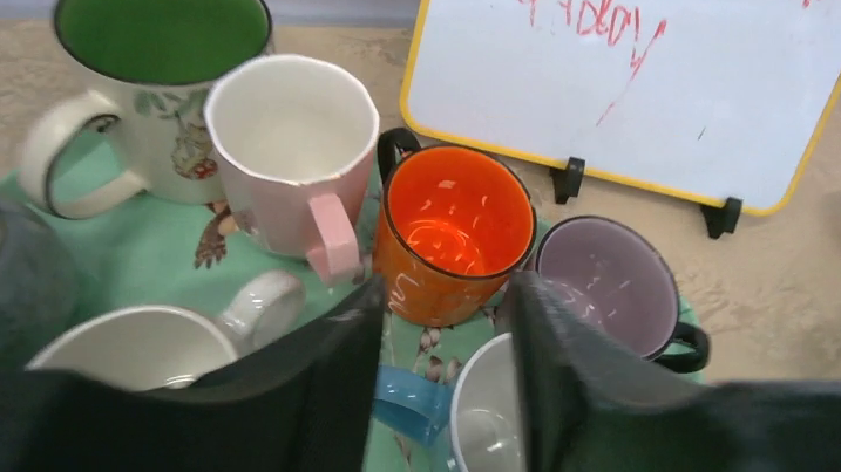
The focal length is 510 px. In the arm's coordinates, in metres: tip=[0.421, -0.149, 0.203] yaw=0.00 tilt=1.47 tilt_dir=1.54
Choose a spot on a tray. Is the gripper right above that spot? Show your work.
Tray: at (163, 252)
Going straight down, the gripper lands at: (405, 377)
Offset right in the picture ~ -0.143 m
Offset up in the picture ~ 0.086 m
Picture right, in the arm's axes = (cos(yaw), sin(yaw)) = (cos(0.00), sin(0.00)) = (1.000, 0.000)
Picture up, in the arm's axes = (-sin(yaw), cos(yaw)) = (0.000, 1.000)
Move = offset right * picture right + offset up * picture up = -0.143 * (1.000, 0.000) + 0.086 * (0.000, 1.000) = (-0.143, 0.086) m
Target = tip + move = (0.421, -0.149) + (-0.143, 0.086) = (0.278, -0.063) m
Length of the move = sqrt((-0.143)**2 + 0.086**2) = 0.167 m
Lined up (within 0.02 m)? 0.167 >= 0.02, so no
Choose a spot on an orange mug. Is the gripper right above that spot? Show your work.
Orange mug: at (456, 211)
Going straight down, the gripper lands at: (405, 377)
Offset right in the picture ~ 0.030 m
Offset up in the picture ~ 0.124 m
Picture right, in the arm's axes = (cos(yaw), sin(yaw)) = (cos(0.00), sin(0.00)) = (1.000, 0.000)
Picture up, in the arm's axes = (-sin(yaw), cos(yaw)) = (0.000, 1.000)
Move = offset right * picture right + offset up * picture up = 0.030 * (1.000, 0.000) + 0.124 * (0.000, 1.000) = (0.030, 0.124) m
Target = tip + move = (0.421, -0.149) + (0.030, 0.124) = (0.451, -0.025) m
Length of the move = sqrt(0.030**2 + 0.124**2) = 0.128 m
Lined up (within 0.02 m)? 0.128 >= 0.02, so no
